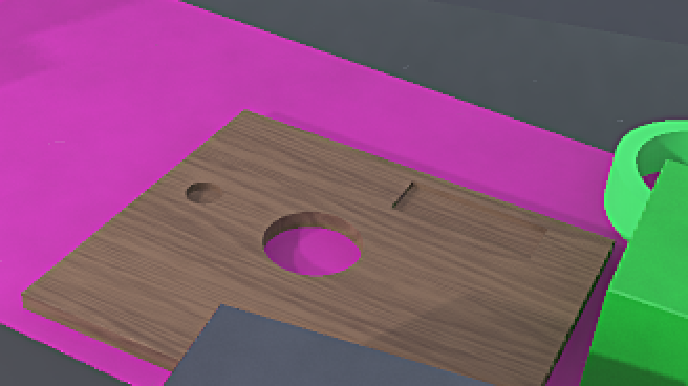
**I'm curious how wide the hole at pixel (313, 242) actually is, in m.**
0.043 meters

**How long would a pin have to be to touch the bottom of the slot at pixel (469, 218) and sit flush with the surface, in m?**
0.003 meters

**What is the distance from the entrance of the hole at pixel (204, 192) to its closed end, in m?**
0.004 meters

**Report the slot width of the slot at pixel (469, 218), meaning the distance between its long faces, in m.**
0.025 meters

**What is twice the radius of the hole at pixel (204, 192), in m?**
0.016 meters

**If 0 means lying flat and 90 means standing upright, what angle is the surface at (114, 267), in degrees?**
0 degrees

